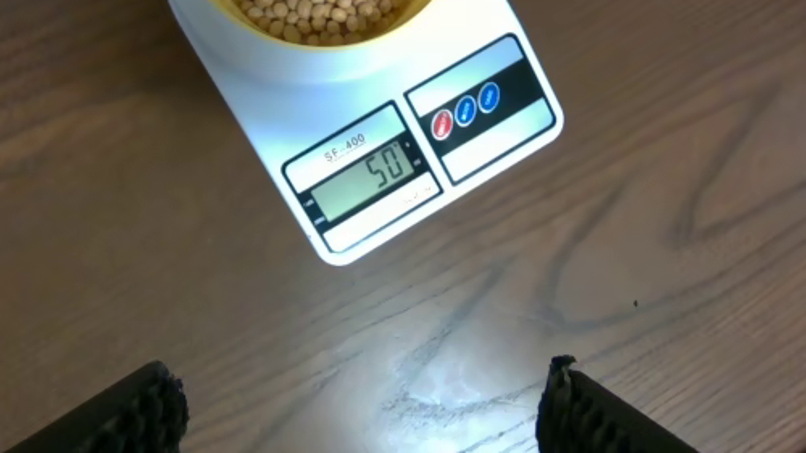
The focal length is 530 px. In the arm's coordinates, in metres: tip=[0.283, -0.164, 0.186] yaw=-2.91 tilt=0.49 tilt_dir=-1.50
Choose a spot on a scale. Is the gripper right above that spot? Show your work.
Scale: at (424, 110)
Where the gripper would land: (334, 285)
Offset right in the image ≈ 0.045 m
Offset up in the image ≈ 0.093 m
Image right, in the arm's axes = (cos(yaw), sin(yaw)) = (cos(-2.91), sin(-2.91)) = (-0.973, -0.230)
Image up, in the arm's axes = (-sin(yaw), cos(yaw)) = (0.230, -0.973)
Move = offset right × image right + offset up × image up = 0.045 × (-0.973, -0.230) + 0.093 × (0.230, -0.973) = (-0.022, -0.101) m
Target = tip + move = (0.283, -0.164) + (-0.022, -0.101) = (0.261, -0.265) m
Length of the move = √((-0.022)² + (-0.101)²) = 0.103 m
Lined up (within 0.02 m)? 0.103 ≥ 0.02, so no
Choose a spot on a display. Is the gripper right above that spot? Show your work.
Display: at (382, 168)
Where the gripper would land: (334, 285)
Offset right in the image ≈ 0.023 m
Offset up in the image ≈ 0.063 m
Image right, in the arm's axes = (cos(yaw), sin(yaw)) = (cos(-2.91), sin(-2.91)) = (-0.973, -0.230)
Image up, in the arm's axes = (-sin(yaw), cos(yaw)) = (0.230, -0.973)
Move = offset right × image right + offset up × image up = 0.023 × (-0.973, -0.230) + 0.063 × (0.230, -0.973) = (-0.008, -0.067) m
Target = tip + move = (0.283, -0.164) + (-0.008, -0.067) = (0.275, -0.231) m
Length of the move = √((-0.008)² + (-0.067)²) = 0.067 m
Lined up (within 0.02 m)? 0.067 ≥ 0.02, so no
